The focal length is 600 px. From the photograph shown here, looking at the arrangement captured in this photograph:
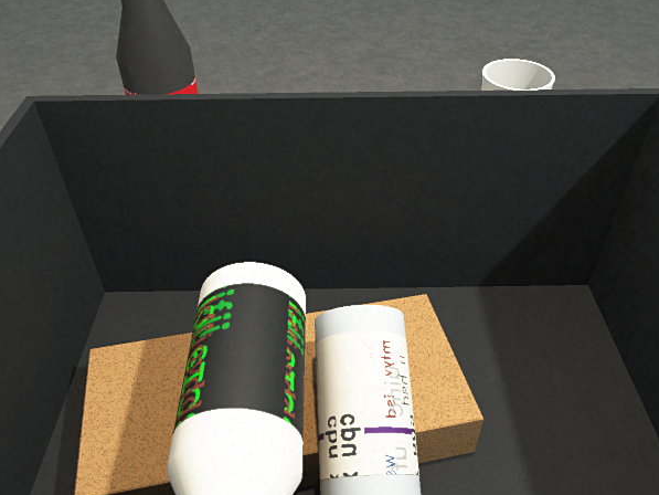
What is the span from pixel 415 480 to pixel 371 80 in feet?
8.385

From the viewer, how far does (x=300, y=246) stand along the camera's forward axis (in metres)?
0.453

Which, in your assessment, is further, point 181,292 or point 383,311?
point 181,292

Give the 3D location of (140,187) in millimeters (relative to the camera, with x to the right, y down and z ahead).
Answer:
(-129, -41, 415)

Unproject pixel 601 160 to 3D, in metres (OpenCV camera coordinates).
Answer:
(0.182, -0.058, 0.404)

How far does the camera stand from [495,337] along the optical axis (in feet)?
1.454

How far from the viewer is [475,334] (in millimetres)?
446

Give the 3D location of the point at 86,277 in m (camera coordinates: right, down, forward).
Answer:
(-0.179, 0.022, 0.447)

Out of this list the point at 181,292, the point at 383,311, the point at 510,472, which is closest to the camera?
the point at 383,311

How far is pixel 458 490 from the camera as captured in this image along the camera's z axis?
1.171 feet

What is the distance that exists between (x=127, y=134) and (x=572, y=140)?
288 mm

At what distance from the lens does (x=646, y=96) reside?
1.224ft

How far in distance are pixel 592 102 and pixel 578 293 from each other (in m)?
0.165

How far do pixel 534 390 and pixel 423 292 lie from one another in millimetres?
114

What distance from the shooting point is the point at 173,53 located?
48.1 cm

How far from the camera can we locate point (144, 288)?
0.481 meters

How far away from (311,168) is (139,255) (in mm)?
153

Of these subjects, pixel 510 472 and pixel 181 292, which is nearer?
pixel 510 472

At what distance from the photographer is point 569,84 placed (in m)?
2.660

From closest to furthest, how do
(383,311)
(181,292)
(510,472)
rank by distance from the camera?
(383,311)
(510,472)
(181,292)

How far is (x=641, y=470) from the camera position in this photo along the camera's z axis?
0.365m

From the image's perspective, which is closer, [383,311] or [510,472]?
[383,311]

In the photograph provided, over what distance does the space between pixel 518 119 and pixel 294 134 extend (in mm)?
143
